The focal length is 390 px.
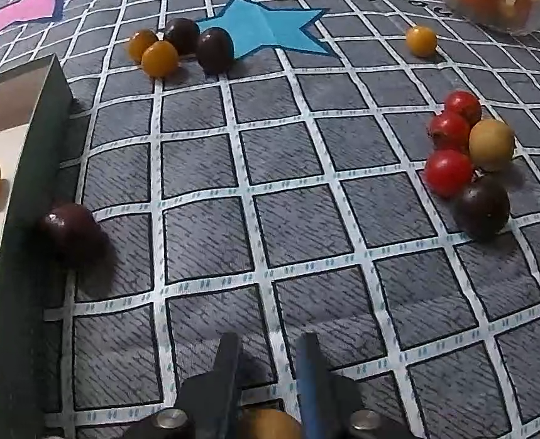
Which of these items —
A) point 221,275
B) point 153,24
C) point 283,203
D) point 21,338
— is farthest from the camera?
point 153,24

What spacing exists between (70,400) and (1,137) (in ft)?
0.568

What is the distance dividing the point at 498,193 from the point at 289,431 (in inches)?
4.85

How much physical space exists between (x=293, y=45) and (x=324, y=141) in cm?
10.0

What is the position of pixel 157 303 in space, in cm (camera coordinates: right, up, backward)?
(-4.1, -3.0, -13.5)

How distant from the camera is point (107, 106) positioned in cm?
20.8

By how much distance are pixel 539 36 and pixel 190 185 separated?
380mm

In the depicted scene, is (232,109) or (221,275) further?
(232,109)

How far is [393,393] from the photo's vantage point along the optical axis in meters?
0.115

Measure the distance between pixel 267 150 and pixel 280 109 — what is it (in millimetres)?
34

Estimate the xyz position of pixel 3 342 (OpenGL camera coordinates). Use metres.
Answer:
(-0.084, -0.037, -0.097)

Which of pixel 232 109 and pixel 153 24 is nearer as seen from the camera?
pixel 232 109

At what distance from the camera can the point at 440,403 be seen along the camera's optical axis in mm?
112

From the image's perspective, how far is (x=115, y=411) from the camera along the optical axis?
0.366 ft

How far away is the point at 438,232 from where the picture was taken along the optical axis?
0.504ft

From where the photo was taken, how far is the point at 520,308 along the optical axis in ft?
0.429

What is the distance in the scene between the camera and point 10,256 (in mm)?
115

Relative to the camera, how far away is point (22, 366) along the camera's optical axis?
104 mm

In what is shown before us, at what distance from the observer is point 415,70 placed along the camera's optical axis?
0.227 metres

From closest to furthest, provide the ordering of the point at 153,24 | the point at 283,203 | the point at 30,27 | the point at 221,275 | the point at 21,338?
the point at 21,338
the point at 221,275
the point at 283,203
the point at 153,24
the point at 30,27

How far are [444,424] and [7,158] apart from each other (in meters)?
0.247

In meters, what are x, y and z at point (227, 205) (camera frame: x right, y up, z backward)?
(-0.018, 0.006, -0.161)

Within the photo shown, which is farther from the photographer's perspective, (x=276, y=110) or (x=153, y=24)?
(x=153, y=24)
